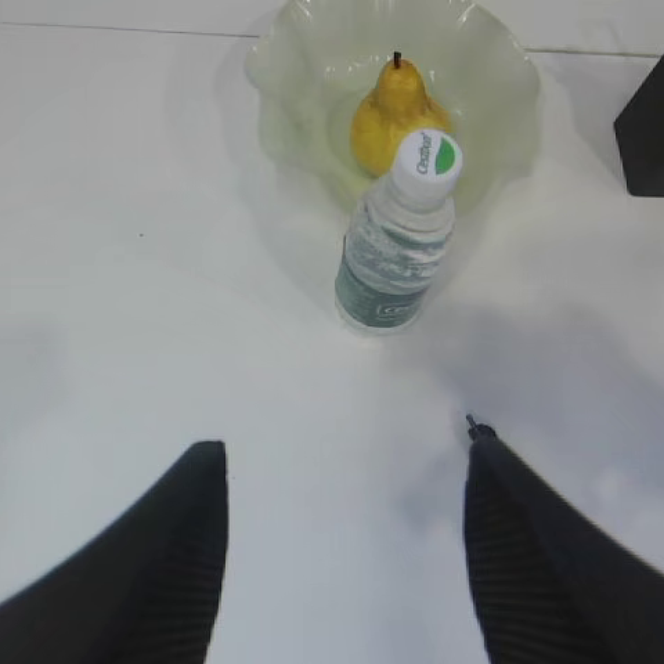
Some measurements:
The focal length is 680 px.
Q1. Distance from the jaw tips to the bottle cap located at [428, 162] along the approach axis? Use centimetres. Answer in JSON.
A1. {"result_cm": 22.2}

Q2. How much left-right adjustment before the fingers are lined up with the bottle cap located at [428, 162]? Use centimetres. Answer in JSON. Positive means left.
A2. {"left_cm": -4.0}

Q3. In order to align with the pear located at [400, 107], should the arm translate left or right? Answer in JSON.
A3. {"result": "right"}

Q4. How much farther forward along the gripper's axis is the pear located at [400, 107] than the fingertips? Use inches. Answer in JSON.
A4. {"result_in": 14.9}

